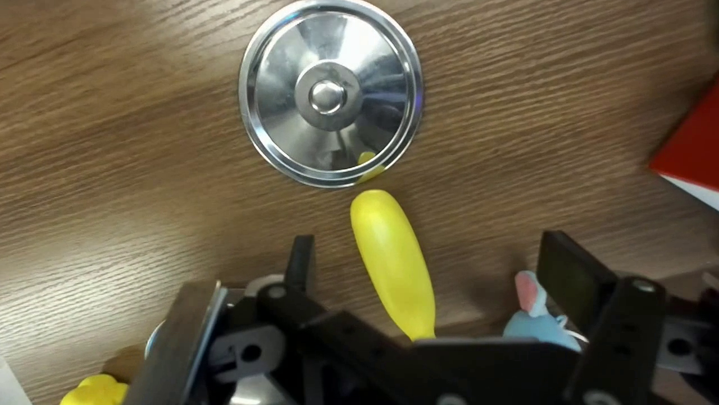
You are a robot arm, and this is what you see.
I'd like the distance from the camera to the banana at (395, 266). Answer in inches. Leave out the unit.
8.1
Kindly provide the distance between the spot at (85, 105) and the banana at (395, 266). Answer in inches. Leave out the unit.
7.7
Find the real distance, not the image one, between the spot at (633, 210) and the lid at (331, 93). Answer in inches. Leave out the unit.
6.7
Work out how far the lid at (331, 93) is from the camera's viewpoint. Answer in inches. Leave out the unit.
8.4
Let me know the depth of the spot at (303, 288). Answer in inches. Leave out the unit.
4.5
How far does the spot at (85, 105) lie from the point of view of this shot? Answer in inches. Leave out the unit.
9.2
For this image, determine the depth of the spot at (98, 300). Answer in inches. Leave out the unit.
10.7
